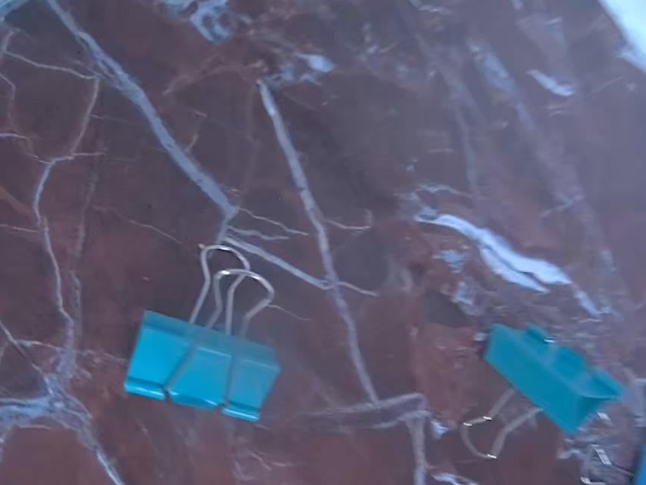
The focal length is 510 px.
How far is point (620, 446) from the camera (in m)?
0.27
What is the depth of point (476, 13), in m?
0.28
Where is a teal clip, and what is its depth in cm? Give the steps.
Pixel: (565, 388)
Edge pixels: (493, 458), (565, 346)
Apparent size = √((565 − 493)² + (458 − 346)²) = 133 px
Physical size ≈ 5.9 cm
Distance = focal length × physical size ÷ apparent size = 510 × 5.9 ÷ 133 = 22.6 cm
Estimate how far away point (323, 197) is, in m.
0.23
